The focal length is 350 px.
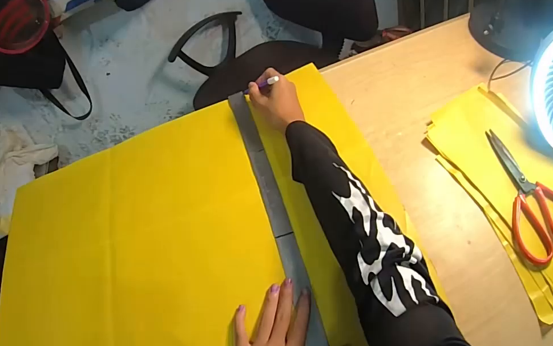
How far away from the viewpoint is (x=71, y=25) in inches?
37.85

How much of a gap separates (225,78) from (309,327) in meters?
0.983

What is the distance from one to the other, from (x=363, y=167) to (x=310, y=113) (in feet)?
0.418

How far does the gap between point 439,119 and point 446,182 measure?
10.4 cm

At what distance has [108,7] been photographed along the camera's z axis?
966 millimetres

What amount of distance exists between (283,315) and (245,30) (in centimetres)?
108.5

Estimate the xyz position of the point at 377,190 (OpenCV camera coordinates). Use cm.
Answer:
(14.2, 2.5, 47.3)

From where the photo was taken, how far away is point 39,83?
38.47 inches

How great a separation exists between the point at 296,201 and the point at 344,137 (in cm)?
12.6

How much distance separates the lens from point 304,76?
0.614 m

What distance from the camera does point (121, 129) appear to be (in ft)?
4.615

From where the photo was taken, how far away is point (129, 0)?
0.811 meters

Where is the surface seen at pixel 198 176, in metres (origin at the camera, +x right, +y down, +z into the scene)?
(-0.134, 0.006, 0.595)

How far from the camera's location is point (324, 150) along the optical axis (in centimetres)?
44.8

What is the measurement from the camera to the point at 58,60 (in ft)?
3.115

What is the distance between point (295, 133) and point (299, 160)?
40 mm

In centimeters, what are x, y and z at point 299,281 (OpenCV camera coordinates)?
(3.3, 13.1, 41.5)

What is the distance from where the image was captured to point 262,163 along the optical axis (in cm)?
53.7
